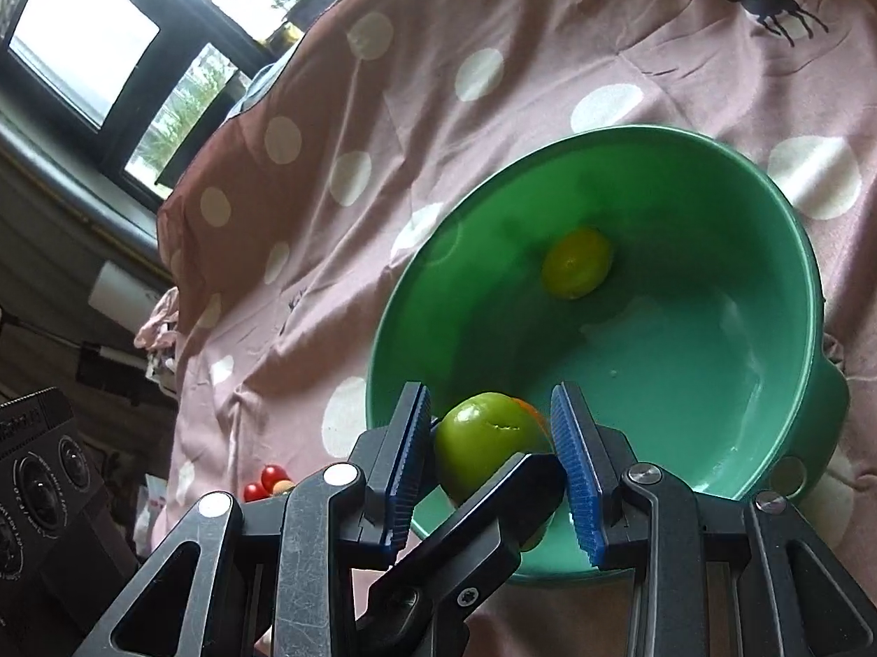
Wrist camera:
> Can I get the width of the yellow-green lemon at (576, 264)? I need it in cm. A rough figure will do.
That'd be about 4 centimetres.
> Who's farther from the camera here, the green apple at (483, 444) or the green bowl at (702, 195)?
The green bowl sits farther back.
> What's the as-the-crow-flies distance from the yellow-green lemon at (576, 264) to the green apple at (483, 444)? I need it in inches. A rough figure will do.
Roughly 6 inches in a straight line.
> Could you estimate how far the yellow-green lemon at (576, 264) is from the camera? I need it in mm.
About 234 millimetres from the camera.
